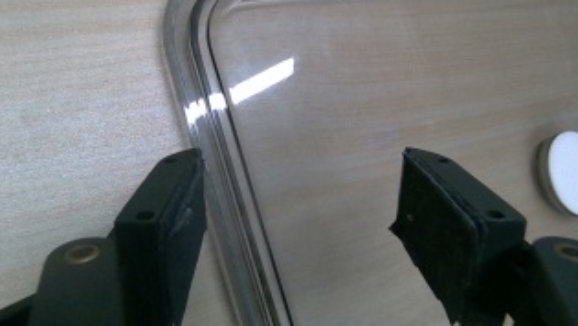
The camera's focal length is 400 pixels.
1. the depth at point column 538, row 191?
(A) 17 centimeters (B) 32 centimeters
(A) 17 centimeters
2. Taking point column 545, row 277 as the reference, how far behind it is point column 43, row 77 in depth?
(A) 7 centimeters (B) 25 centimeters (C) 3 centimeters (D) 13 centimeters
(C) 3 centimeters
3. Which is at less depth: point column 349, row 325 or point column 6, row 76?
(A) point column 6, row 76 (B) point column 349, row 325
(A) point column 6, row 76
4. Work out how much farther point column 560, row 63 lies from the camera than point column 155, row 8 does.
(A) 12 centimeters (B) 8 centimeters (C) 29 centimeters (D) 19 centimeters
(B) 8 centimeters
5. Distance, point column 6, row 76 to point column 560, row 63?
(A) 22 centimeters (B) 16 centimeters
(A) 22 centimeters
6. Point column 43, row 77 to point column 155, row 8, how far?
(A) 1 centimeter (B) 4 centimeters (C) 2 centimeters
(B) 4 centimeters
